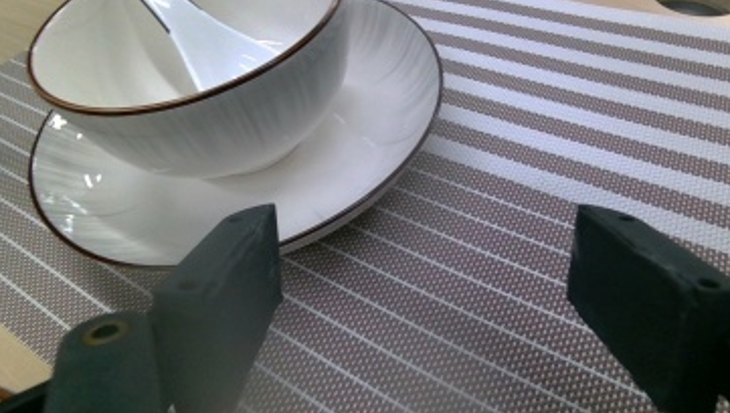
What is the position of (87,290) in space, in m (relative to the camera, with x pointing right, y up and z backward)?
(-0.114, -0.035, -0.186)

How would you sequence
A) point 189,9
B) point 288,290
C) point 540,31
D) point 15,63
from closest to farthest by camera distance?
point 288,290
point 189,9
point 540,31
point 15,63

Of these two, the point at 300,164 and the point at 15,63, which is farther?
the point at 15,63

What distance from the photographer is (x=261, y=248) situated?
3.04 inches

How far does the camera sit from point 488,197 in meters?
0.18

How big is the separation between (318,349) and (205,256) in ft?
0.33

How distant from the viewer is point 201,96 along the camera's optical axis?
0.426ft

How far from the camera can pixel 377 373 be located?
0.485ft

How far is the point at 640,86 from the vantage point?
0.21 meters

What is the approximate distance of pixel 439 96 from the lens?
0.18 meters

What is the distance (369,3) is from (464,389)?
19.0 cm

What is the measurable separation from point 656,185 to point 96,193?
9.36 inches

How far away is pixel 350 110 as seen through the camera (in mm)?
218

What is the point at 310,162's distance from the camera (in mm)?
202

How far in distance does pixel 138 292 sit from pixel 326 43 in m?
0.12

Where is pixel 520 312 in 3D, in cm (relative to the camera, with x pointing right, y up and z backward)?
(5.5, -3.7, -15.2)

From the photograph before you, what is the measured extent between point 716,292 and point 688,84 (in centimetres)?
19.5

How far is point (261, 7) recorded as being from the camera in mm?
204

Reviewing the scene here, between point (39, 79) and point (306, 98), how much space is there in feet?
0.29

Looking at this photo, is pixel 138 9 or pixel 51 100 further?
pixel 138 9

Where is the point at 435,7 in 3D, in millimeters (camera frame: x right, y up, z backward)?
(46, 127, -277)

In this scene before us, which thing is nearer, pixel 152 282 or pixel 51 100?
pixel 51 100

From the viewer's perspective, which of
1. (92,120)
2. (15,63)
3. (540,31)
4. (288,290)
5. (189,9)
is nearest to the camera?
(92,120)
